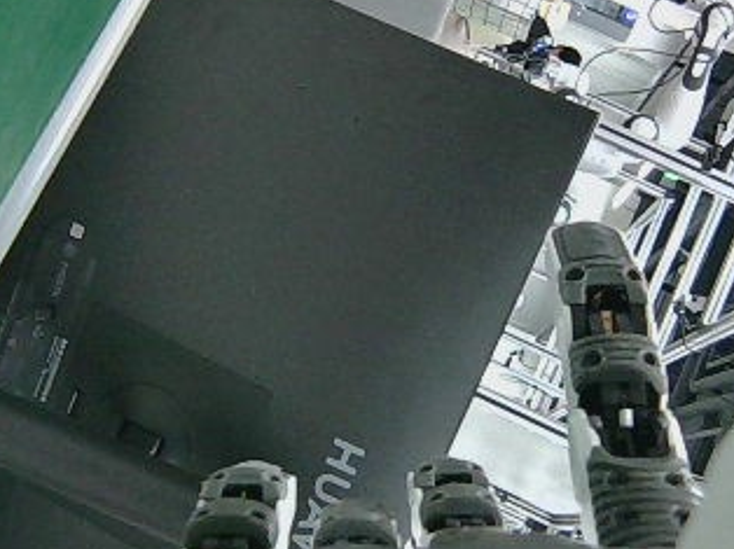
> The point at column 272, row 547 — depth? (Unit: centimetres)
Around 18.7 cm.
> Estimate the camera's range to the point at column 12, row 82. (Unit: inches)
Close to 8.5 in.
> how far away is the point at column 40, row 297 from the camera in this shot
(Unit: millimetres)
The depth is 620 mm.
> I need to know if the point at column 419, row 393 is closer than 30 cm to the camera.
no
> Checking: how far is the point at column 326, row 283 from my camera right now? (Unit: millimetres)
Roughly 579 mm from the viewpoint.
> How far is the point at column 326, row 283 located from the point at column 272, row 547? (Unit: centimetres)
Just about 39.4 cm.
